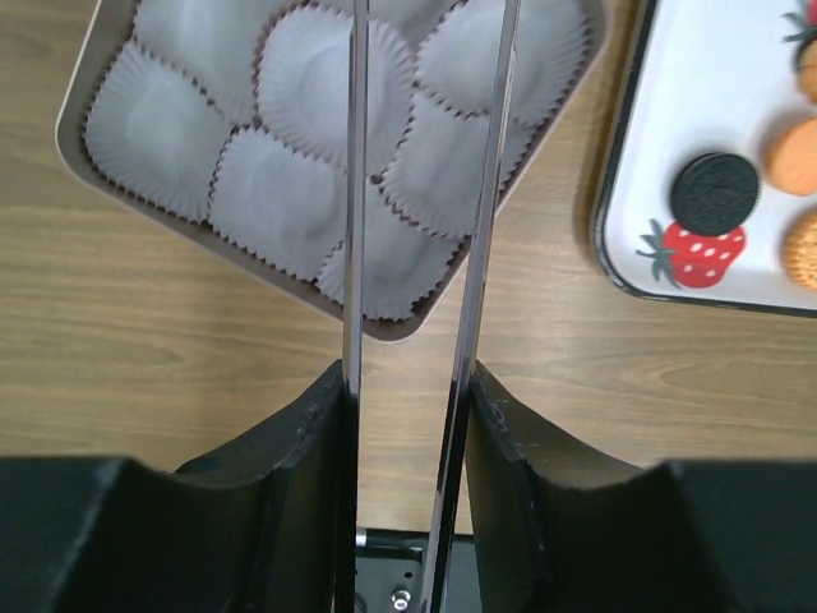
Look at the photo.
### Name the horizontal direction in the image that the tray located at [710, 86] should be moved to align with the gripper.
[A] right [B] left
[B] left

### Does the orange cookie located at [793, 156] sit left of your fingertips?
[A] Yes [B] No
[B] No

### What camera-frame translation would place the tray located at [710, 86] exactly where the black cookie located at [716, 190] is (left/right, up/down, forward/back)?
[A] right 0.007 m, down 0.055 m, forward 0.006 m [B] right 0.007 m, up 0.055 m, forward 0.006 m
[A] right 0.007 m, down 0.055 m, forward 0.006 m

